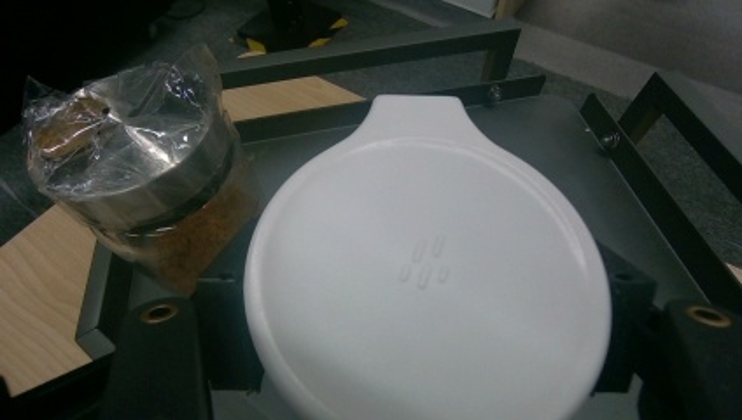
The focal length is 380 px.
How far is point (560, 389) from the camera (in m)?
0.069
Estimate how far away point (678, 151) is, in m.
1.224
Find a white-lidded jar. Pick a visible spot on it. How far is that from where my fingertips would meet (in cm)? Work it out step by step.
Where the fingertips would meet: at (400, 232), depth ≈ 11.2 cm
White-lidded jar: at (427, 280), depth ≈ 7.9 cm
Forward = object depth - fingertip depth = 7.9 - 11.2 = -3.3 cm
Right of the fingertips ≈ 0.3 cm
Down from the fingertips ≈ 0.8 cm
Total distance = √(forward² + right² + down²) = √((-3.3)² + 0.3² + 0.8²) = 3.4 cm
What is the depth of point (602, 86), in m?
1.392
